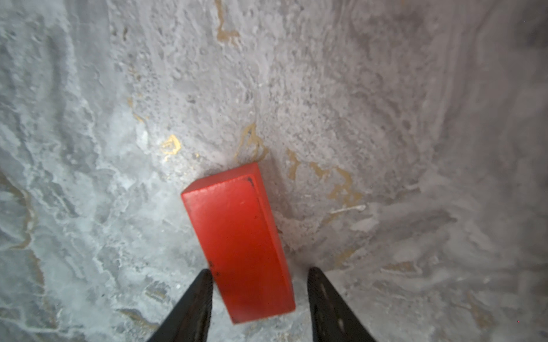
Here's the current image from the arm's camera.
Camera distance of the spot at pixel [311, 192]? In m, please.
~0.087m

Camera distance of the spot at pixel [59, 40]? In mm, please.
~69mm

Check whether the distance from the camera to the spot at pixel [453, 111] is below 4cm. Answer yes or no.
no

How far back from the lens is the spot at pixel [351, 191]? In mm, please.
~87mm

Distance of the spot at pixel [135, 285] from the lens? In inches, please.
~3.8in

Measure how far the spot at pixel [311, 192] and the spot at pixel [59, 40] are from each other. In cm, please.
~11.4cm

